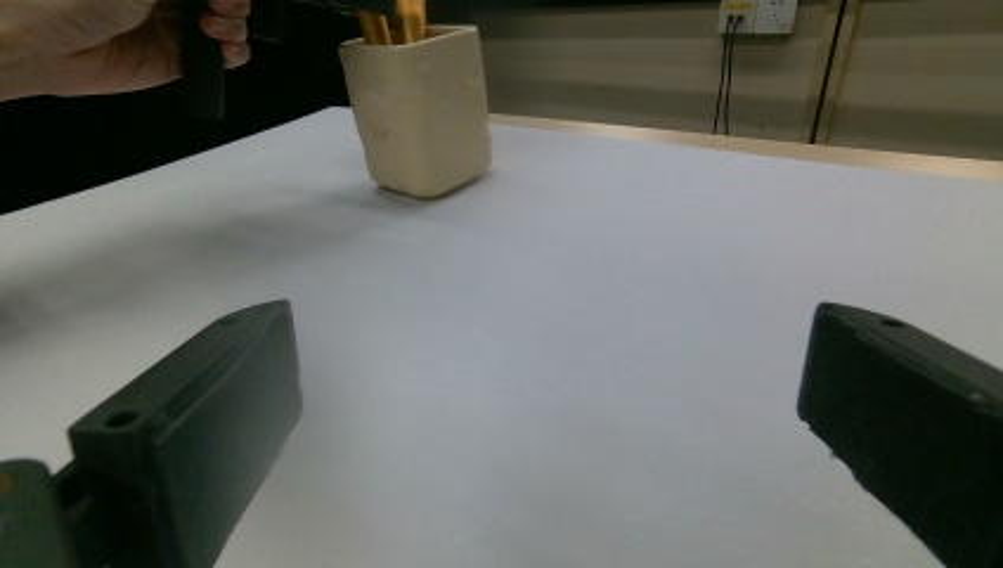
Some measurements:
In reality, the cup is 3.8 inches wide.
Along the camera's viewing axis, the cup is 13.6 inches out.
